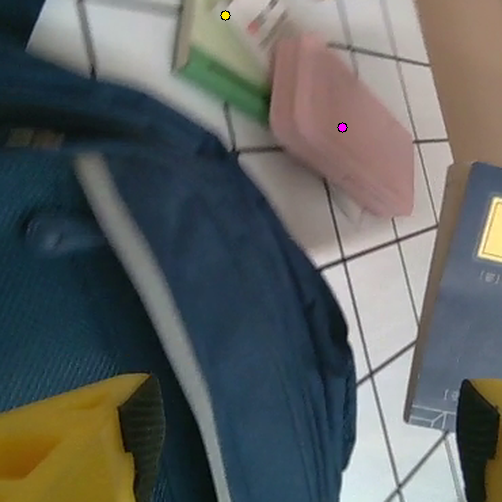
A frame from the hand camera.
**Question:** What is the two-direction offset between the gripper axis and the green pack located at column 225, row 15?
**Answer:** left: 0.057 meters; up: 0.026 meters

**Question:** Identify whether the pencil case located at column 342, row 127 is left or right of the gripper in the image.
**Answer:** right

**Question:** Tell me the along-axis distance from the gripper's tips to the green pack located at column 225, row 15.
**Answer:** roughly 0.332 meters

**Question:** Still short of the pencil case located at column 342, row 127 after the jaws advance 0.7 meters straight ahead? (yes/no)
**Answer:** no

